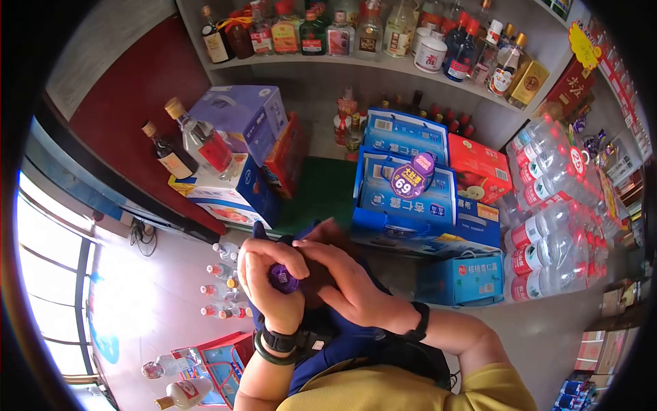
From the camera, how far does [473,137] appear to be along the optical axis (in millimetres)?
666

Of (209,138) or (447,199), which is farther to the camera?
(447,199)

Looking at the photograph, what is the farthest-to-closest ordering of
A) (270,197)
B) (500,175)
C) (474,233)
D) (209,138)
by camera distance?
(270,197) > (474,233) > (500,175) > (209,138)

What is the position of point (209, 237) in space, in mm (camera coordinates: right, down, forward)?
(-559, 106, 786)

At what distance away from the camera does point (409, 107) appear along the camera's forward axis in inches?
28.82

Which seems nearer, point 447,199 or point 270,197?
point 447,199

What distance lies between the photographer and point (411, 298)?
752mm

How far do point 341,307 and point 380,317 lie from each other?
0.061 m

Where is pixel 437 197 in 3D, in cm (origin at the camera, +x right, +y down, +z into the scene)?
(22.6, -3.7, 44.3)

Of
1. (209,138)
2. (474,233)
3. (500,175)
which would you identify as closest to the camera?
(209,138)

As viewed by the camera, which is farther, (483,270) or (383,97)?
(383,97)

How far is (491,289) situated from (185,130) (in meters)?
0.903

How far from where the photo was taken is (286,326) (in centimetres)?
23.0

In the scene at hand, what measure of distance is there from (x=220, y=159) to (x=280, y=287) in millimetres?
305

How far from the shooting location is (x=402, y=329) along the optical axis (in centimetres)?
26.3

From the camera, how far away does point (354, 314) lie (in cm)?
24.3

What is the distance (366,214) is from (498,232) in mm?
441

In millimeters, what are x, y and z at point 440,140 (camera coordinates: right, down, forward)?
(281, -200, 507)

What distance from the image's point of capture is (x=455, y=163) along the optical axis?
1.461 ft

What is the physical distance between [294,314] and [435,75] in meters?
0.594

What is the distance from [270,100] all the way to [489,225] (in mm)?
709

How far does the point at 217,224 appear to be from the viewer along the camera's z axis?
0.759 m

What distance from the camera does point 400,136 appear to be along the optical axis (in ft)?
1.660
